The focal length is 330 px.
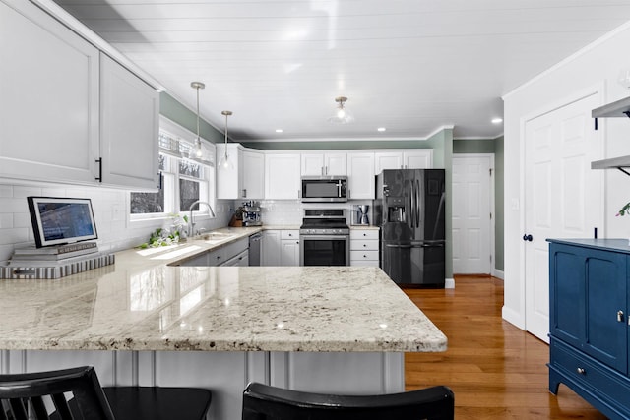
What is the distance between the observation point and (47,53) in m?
1.35

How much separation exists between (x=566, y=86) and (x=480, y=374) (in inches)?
93.3

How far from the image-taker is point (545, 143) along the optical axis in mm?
2902

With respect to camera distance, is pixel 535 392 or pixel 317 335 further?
pixel 535 392

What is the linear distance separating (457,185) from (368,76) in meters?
3.33

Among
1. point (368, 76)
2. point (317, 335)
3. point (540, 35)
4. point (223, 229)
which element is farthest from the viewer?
point (223, 229)

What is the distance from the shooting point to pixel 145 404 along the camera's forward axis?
2.93ft

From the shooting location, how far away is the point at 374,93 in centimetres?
337

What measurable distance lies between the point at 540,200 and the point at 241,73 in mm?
2898

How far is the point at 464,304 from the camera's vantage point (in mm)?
3979

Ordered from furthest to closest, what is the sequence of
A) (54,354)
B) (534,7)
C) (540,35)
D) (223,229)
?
(223,229), (540,35), (534,7), (54,354)

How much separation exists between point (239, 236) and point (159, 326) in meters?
2.88

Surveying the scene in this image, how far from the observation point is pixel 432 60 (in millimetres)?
2586

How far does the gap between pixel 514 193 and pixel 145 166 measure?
336 centimetres

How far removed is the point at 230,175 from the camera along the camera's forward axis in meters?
4.81

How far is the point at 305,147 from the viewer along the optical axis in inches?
220

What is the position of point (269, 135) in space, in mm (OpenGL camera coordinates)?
(-739, 1208, -5285)

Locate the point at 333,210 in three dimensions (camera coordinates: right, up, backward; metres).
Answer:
(0.31, -0.02, -5.56)

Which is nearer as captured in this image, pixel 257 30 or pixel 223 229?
pixel 257 30

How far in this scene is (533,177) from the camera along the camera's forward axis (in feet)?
10.0

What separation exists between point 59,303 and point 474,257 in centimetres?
570

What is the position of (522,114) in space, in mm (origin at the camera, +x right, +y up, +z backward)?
(2024, 932, -3197)

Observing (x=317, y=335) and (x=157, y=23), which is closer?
(x=317, y=335)
